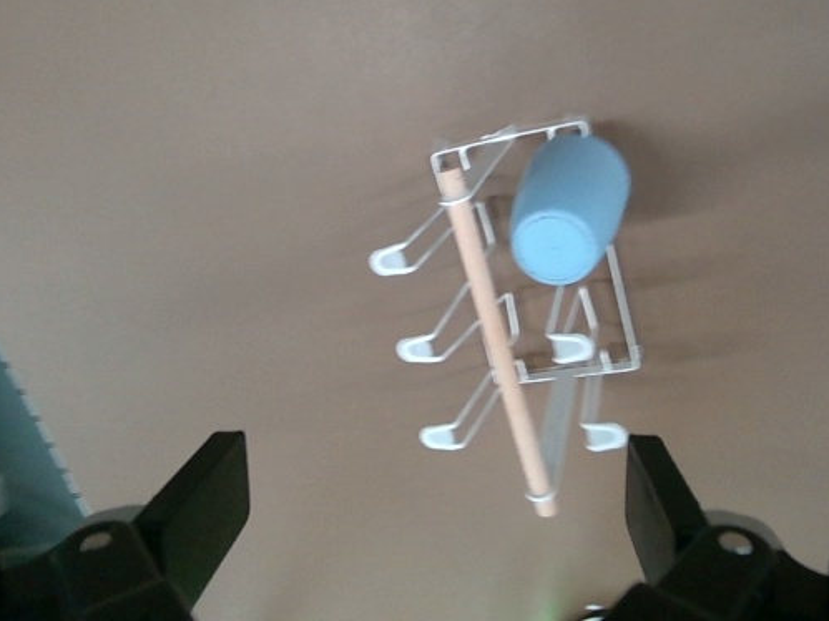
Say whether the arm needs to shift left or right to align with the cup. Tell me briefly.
The answer is right.
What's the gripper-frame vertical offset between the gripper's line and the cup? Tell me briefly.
Estimate: 53 mm up.
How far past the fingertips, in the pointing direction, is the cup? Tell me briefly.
Around 232 mm to go.
